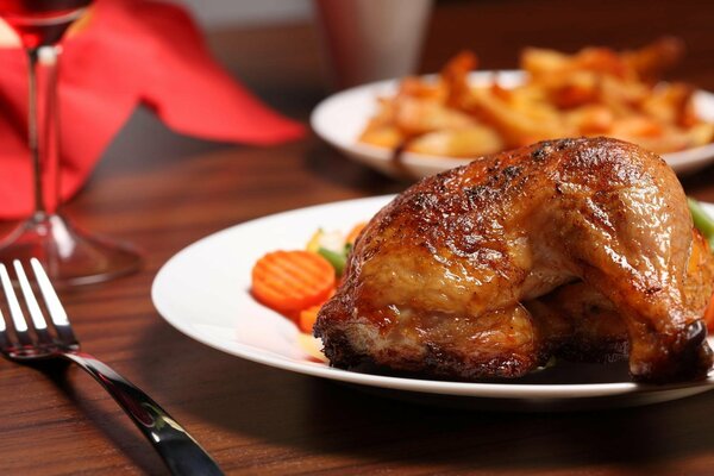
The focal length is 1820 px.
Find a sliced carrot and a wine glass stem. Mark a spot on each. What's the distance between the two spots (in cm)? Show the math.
Sliced carrot: pixel (292, 280), depth ≈ 72.1 cm
Wine glass stem: pixel (43, 127), depth ≈ 87.8 cm
Offset across the image ≈ 14.3 cm
Depth offset = 87.8 − 72.1 = 15.7 cm
Total distance = √(offset across the image² + depth offset²) = √(14.3² + 15.7²) = 21.2 cm
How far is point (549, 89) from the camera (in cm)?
98.6
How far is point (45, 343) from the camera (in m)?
0.715
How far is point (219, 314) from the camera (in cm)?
70.0
